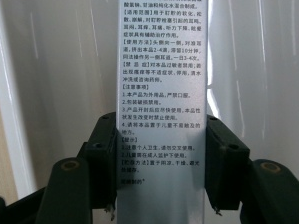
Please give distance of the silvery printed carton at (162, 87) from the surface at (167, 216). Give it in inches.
2.0 in.
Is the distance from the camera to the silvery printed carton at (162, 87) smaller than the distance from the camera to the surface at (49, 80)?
Yes.
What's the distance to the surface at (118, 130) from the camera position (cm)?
8.5 cm.
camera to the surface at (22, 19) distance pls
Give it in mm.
190 mm.
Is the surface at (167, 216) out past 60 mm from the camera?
Yes.
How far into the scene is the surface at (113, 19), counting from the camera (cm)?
19.6 cm.
